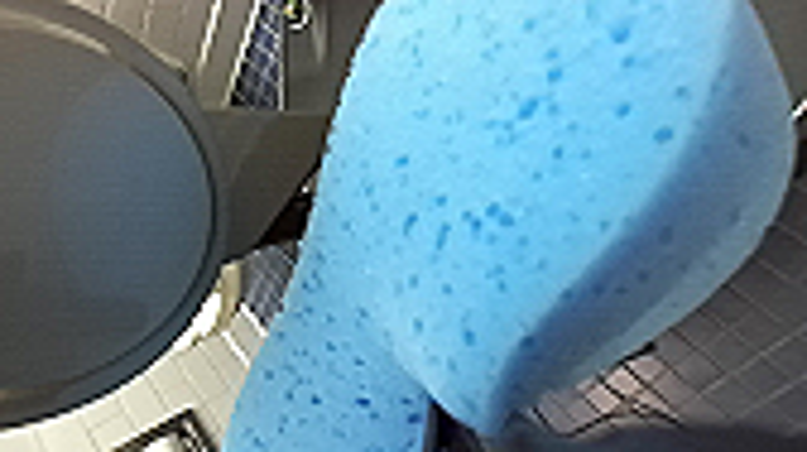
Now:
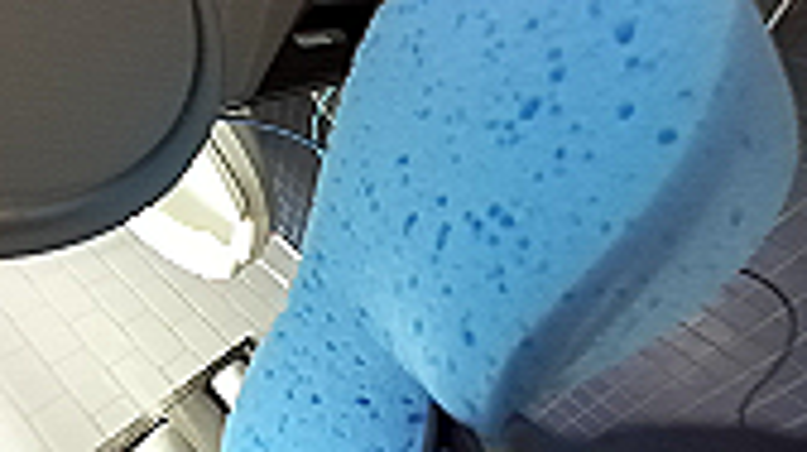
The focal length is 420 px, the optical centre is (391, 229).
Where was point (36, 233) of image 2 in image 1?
[34, 408]
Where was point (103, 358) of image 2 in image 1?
hidden
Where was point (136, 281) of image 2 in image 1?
hidden
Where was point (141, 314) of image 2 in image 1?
hidden
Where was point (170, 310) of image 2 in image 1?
hidden
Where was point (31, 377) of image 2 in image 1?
out of view
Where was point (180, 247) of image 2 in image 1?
hidden
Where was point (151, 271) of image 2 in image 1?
hidden
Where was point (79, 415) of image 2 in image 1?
out of view
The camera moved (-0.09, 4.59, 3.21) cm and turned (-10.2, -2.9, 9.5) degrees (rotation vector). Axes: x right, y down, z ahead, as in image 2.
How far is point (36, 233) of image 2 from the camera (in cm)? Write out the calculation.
Same point in image 1: (34, 408)
Lens distortion: small
Without the rotation = (34, 408) rotated by (10.2, 2.9, -9.5) degrees = (115, 368)
Disparity in y = 368 - 233 = 135 px
Pixels from centre = 368 - 229 = 139 px
Depth = (focal length * move down - pixels from centre * move ahead) / disparity = (420 * 4.59 - 139 * 3.21) / 135 = (1927.8 - 446.19) / 135 = 1481.61 / 135 = 11.0 cm
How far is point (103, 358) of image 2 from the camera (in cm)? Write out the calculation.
Same point in image 1: hidden, so can't triangulate
Estimated depth ≈ 99.6 cm
